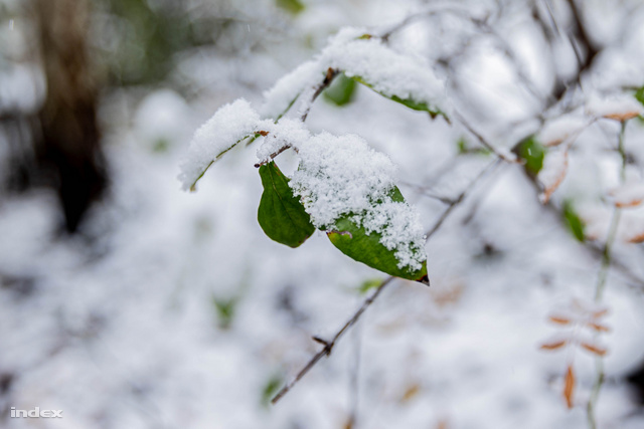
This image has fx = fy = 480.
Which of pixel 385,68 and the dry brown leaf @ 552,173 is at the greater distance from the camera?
The dry brown leaf @ 552,173 is the more distant one.
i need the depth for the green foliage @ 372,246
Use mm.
Estimated at 172 mm.
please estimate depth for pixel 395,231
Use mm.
Depth: 171 mm.
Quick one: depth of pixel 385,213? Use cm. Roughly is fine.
Around 18 cm.
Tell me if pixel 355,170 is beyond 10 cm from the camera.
yes
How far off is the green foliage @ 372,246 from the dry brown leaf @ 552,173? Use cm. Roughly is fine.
Roughly 13 cm.
